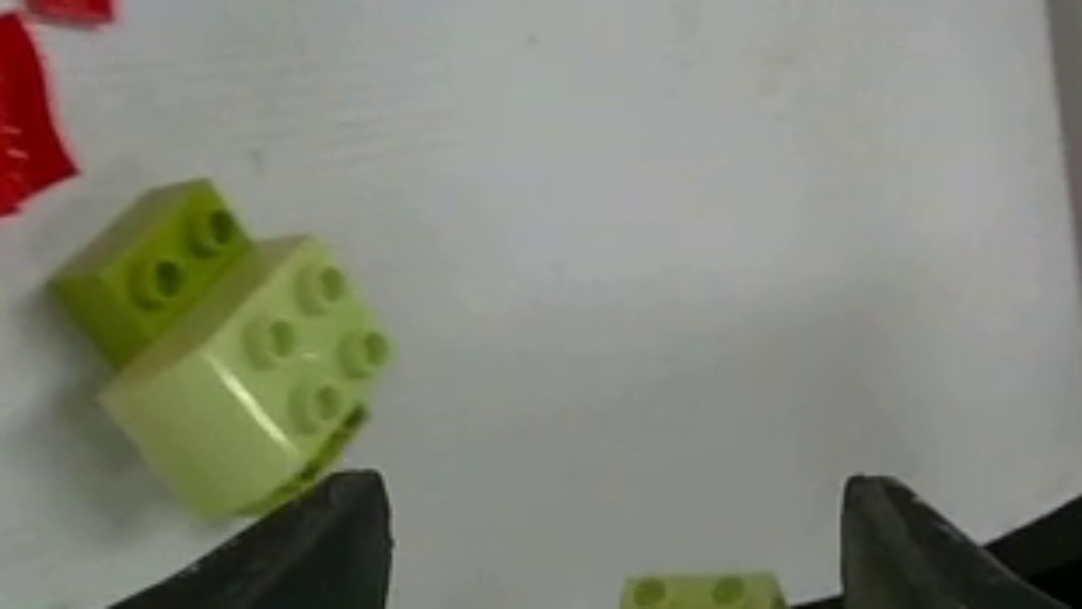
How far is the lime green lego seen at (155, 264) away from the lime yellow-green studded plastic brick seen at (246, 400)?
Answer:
0.032 m.
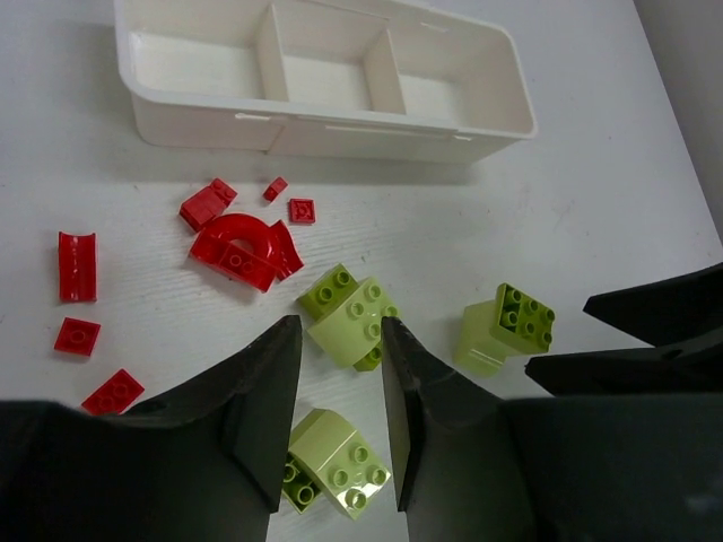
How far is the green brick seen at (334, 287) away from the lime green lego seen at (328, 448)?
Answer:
0.093 m.
